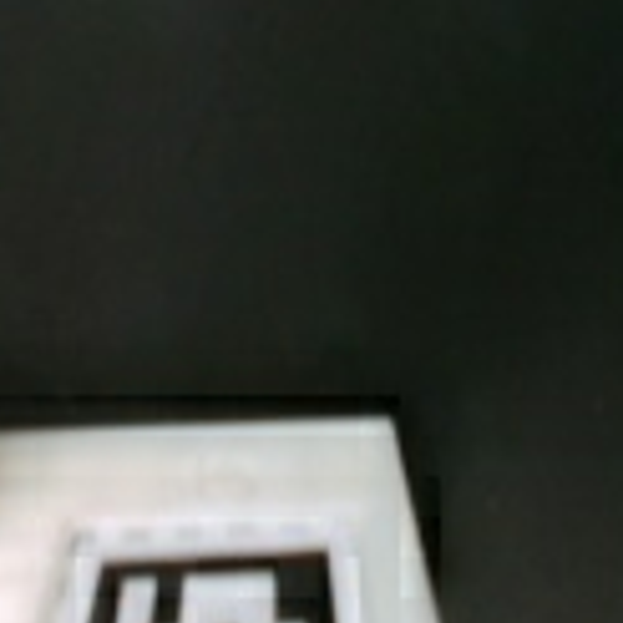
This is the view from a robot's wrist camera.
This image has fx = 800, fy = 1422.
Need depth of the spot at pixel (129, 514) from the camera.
It's roughly 76 mm from the lens.
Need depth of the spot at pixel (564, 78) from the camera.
It's roughly 88 mm from the lens.
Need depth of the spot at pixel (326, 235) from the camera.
It's roughly 89 mm from the lens.
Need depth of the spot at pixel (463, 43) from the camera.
It's roughly 86 mm from the lens.
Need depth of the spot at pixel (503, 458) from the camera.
It's roughly 95 mm from the lens.
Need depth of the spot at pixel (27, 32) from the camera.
It's roughly 84 mm from the lens.
